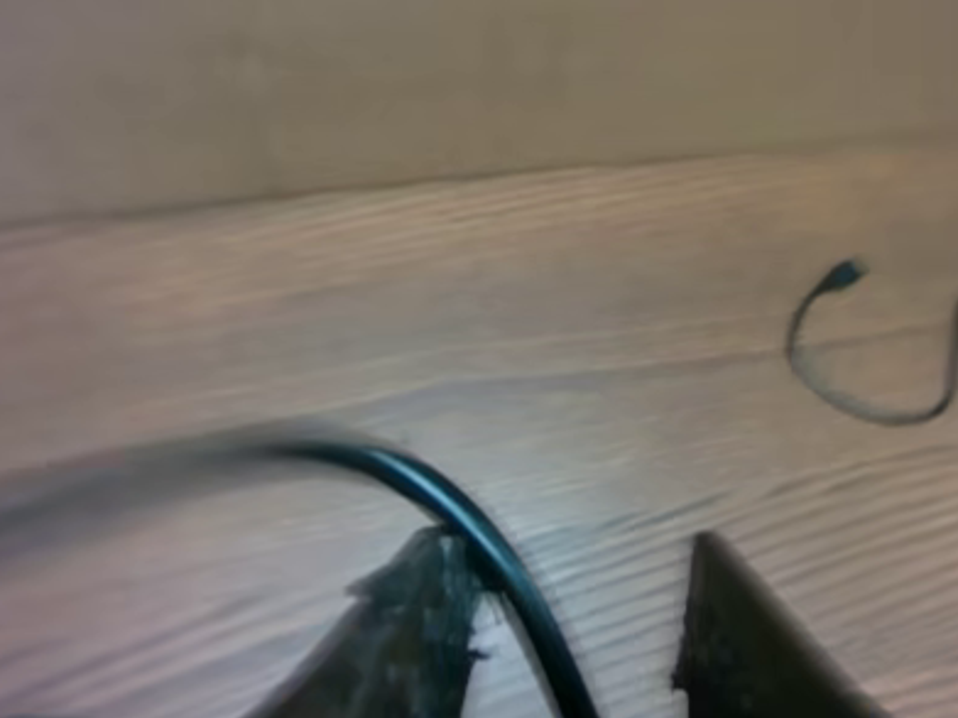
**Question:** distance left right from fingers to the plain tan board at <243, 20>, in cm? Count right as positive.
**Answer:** -18.6

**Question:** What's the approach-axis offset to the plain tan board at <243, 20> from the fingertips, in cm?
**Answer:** 36.6

